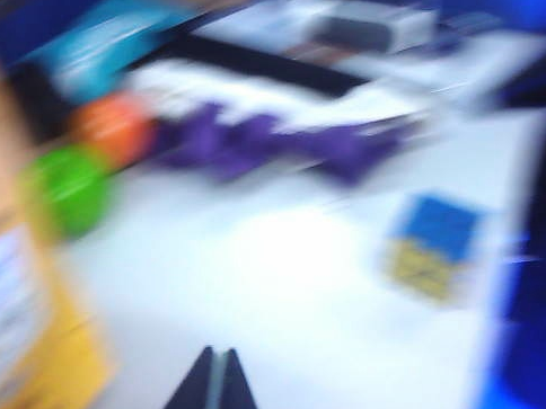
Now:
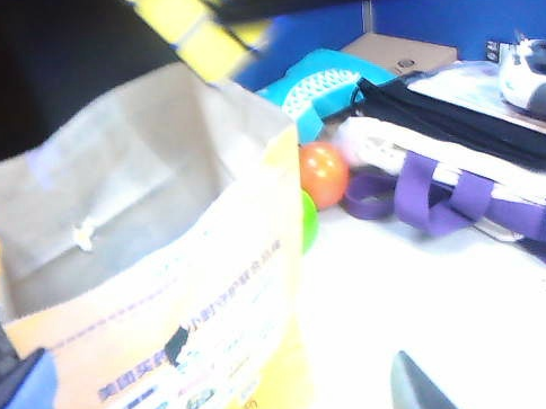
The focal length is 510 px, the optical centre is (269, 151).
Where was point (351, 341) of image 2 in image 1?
[152, 301]
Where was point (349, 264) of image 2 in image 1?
[148, 222]
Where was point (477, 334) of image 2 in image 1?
[273, 264]
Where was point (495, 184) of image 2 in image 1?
[275, 120]
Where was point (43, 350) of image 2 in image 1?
on the gripper
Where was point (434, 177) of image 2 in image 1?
[221, 119]
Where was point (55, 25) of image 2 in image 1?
out of view
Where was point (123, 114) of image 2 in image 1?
out of view
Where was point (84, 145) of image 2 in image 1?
out of view
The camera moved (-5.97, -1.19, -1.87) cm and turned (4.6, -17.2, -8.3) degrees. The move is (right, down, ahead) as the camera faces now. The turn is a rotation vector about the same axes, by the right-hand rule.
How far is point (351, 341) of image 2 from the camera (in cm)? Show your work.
Match in image 1: (152, 301)
Lens distortion: small
With the camera's turn undone = (152, 301) rotated by (-4.6, 17.2, 8.3) degrees = (282, 334)
Disparity in x = 282 - 351 = -69 px
Pixels from centre = 282 - 269 = 13 px
Depth = (focal length * move right - pixels from centre * move ahead) / disparity = (510 * (-5.97) - 13 * (-1.87)) / (-69) = (-3044.7 - (-24.31)) / (-69) = -3020.39 / (-69) = 43.8 cm
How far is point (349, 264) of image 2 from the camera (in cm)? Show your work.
Match in image 1: (148, 222)
Lens distortion: small
With the camera's turn undone = (148, 222) rotated by (-4.6, 17.2, 8.3) degrees = (291, 255)
Disparity in x = 291 - 349 = -58 px
Pixels from centre = 291 - 269 = 22 px
Depth = (focal length * move right - pixels from centre * move ahead) / disparity = (510 * (-5.97) - 22 * (-1.87)) / (-58) = (-3044.7 - (-41.14)) / (-58) = -3003.56 / (-58) = 51.8 cm
